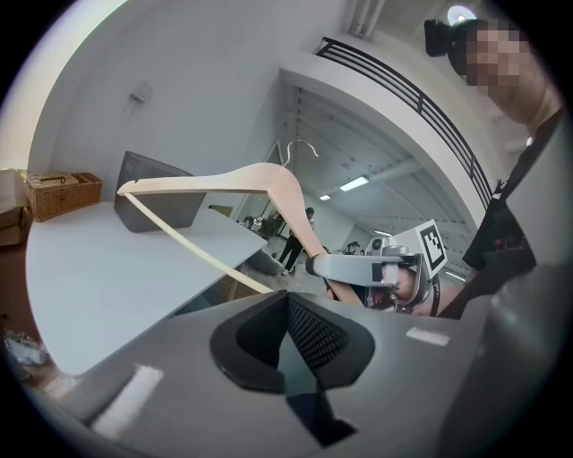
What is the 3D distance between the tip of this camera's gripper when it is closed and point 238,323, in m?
0.060

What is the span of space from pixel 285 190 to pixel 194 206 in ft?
1.955

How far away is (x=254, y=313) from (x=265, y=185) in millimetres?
140

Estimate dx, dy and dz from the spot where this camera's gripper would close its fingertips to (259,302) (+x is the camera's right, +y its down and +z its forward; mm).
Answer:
(-26, -1, -25)

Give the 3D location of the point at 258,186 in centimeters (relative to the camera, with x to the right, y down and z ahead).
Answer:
(-3.5, -5.1, 16.4)

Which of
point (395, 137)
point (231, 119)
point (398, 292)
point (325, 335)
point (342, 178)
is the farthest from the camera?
point (342, 178)

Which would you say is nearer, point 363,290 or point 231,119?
point 363,290

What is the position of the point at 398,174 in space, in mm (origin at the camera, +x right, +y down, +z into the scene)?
(1993, -925, 1890)

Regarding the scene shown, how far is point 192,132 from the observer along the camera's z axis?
68.5 cm

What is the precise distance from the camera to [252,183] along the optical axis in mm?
163

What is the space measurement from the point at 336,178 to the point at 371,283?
400.8 cm

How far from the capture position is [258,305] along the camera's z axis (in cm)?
8.1

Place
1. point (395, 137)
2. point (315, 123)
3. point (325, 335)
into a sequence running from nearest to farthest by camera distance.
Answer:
point (325, 335) → point (395, 137) → point (315, 123)

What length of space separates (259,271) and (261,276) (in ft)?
0.498

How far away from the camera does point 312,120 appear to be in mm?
1967

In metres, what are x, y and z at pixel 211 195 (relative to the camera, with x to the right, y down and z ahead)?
(-0.813, -0.347, 1.352)

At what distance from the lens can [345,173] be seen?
3124 millimetres

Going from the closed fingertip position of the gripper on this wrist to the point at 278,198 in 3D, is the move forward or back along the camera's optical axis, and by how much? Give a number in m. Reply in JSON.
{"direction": "forward", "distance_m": 0.055}

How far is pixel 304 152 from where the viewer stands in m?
3.157

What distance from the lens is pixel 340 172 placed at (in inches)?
124.38

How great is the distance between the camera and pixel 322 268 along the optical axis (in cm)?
14.2

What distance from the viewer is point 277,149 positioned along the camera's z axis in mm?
3048

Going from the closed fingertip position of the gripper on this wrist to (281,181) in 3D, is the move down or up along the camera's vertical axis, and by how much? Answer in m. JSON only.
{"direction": "up", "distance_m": 0.113}

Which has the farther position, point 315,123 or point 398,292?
point 315,123

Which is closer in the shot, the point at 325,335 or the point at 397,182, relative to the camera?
the point at 325,335

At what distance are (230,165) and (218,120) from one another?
1.829ft

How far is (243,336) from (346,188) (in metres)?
3.517
